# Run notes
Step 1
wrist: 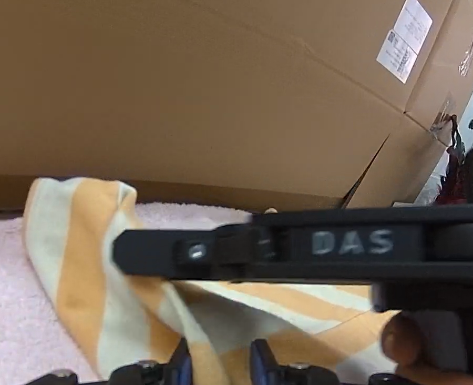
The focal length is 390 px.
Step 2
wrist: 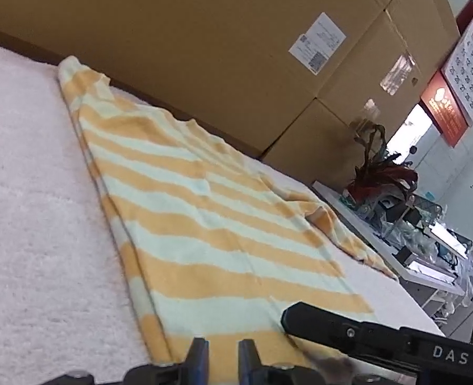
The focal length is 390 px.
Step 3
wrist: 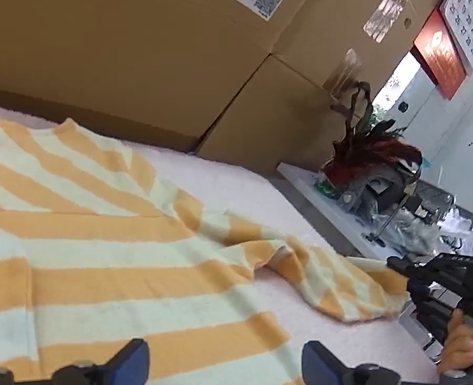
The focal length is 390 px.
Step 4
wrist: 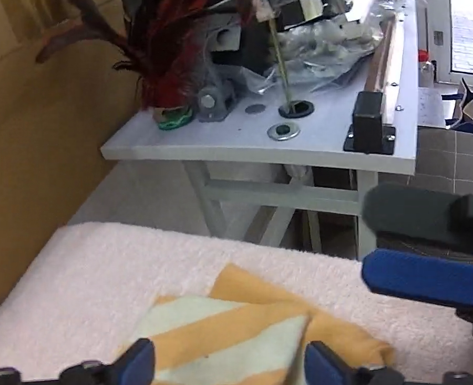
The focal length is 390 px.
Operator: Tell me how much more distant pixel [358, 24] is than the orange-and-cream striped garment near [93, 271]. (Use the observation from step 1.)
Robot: That's about 0.156 m.
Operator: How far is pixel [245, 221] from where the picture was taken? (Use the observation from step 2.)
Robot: Around 0.360 m.
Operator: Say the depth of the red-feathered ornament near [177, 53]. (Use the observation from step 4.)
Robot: 0.325 m, roughly.
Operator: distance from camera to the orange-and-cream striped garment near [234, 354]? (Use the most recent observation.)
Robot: The camera is 0.166 m from the orange-and-cream striped garment near [234, 354].
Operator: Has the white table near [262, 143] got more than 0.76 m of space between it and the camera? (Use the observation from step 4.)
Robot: No
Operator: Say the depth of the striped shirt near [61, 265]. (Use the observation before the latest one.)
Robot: Somewhere near 0.194 m.
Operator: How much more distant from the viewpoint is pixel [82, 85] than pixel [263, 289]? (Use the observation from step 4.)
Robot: The gap is 0.146 m.
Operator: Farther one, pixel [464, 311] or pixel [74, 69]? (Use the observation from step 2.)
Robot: Pixel [464, 311] is the more distant one.
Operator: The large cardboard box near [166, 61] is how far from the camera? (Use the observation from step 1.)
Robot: It's about 0.251 m away.
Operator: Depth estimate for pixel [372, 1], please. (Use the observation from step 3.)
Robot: 0.487 m, roughly.
